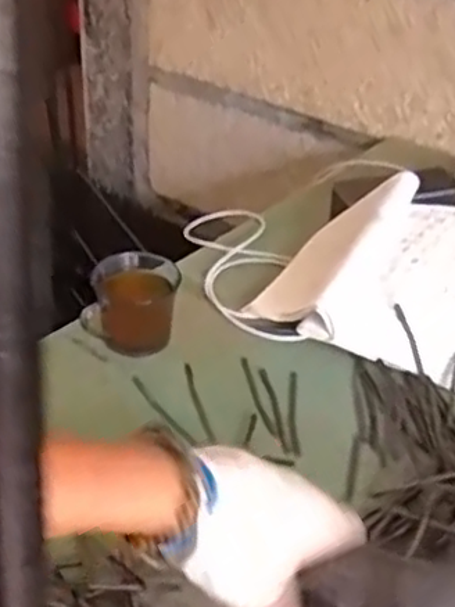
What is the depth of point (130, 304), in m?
0.703
